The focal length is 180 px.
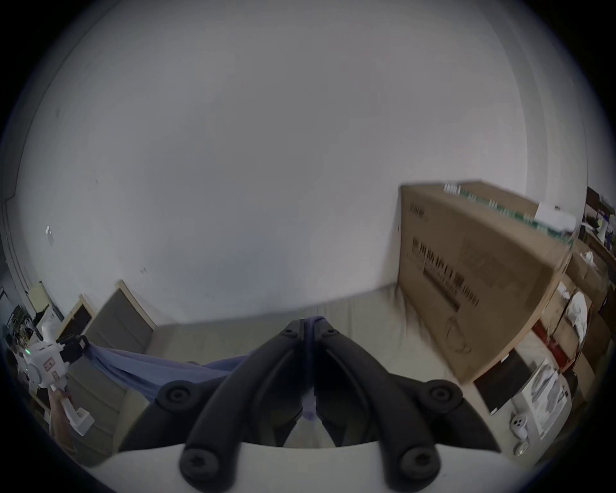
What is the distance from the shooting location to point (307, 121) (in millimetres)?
507

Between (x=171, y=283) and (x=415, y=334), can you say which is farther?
(x=171, y=283)

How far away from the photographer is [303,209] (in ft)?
2.111

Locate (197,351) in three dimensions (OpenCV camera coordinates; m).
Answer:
(-0.530, 0.499, 0.674)

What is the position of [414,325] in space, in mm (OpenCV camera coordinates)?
(428, 319, 612)

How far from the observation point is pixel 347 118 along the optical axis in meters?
0.509

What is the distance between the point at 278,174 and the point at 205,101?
1.272ft

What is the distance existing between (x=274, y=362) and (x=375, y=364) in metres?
0.043

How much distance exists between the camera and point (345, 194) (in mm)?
635

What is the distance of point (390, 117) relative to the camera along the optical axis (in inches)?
19.98

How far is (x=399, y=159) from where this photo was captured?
58.4cm

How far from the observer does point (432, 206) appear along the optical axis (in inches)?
18.94

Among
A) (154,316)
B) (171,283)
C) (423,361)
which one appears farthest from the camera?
(154,316)

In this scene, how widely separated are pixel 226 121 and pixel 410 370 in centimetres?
103.4

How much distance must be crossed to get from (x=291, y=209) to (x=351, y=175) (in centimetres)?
24.7

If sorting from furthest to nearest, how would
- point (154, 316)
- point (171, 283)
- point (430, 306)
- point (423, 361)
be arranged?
point (154, 316) → point (171, 283) → point (430, 306) → point (423, 361)

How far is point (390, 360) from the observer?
517mm

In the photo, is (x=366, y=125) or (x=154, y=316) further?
(x=154, y=316)

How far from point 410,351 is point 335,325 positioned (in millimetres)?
326

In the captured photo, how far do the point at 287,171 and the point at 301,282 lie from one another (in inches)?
18.08

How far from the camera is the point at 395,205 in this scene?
26.40 inches

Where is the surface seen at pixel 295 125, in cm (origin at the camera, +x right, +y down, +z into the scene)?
(-4.2, -39.5, 51.0)
